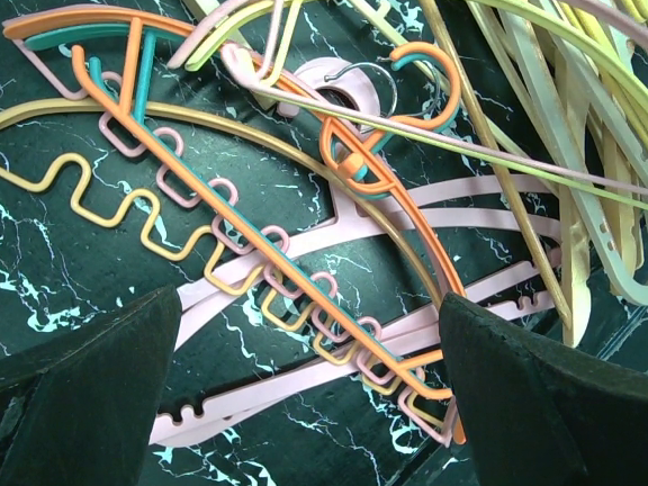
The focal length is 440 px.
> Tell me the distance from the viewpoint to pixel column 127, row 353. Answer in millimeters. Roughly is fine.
approximately 109 mm
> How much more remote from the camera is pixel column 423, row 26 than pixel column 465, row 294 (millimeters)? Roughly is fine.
approximately 50 mm
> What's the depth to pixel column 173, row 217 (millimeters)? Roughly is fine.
approximately 304 mm
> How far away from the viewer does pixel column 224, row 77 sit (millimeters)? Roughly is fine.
approximately 313 mm
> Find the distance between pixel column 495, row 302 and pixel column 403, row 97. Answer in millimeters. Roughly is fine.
approximately 192 mm
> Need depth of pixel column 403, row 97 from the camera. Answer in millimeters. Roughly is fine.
approximately 359 mm
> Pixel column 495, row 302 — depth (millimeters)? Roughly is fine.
approximately 388 mm
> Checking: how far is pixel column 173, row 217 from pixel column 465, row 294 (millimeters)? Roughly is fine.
approximately 211 mm
